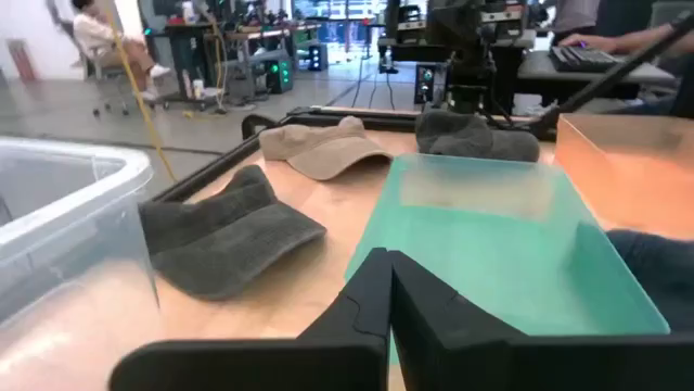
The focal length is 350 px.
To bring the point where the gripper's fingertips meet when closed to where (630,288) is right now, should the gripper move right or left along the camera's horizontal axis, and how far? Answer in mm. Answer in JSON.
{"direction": "right", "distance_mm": 170}

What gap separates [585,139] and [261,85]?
5195mm

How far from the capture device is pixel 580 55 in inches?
41.24

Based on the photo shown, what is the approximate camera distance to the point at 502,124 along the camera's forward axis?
27.77 inches

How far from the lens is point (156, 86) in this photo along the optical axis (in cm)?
466.7

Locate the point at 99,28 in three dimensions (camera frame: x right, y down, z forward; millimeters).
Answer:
(-2699, -1830, 3740)

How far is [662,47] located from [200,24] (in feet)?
15.095

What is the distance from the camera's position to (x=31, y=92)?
5.210 meters

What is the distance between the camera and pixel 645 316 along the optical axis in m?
0.207

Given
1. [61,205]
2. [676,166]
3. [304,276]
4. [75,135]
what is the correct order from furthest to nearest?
[75,135], [676,166], [304,276], [61,205]

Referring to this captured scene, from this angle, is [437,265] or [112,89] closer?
[437,265]

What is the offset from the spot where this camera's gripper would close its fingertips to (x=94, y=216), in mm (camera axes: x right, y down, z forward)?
(-134, -10, 60)

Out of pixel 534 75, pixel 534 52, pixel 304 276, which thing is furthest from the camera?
pixel 534 52

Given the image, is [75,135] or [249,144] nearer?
[249,144]

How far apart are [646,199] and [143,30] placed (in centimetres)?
506.9

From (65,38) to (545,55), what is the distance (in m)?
6.399

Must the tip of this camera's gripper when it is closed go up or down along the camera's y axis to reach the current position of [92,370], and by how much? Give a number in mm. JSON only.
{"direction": "down", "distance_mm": 80}

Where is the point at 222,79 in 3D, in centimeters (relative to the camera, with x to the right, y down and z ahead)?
(-167.4, -156.8, 461.1)

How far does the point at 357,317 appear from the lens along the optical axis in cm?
6.5

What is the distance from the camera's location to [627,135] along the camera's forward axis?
58.8cm

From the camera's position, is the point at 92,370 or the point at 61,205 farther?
the point at 92,370

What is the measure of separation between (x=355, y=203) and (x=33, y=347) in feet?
1.123

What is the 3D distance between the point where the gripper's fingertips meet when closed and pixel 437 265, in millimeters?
252

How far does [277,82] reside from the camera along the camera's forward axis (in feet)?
17.199

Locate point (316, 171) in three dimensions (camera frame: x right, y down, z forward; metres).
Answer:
(-0.050, -0.041, 0.525)

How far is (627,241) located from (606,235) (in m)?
0.015

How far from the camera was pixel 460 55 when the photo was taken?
63.5cm
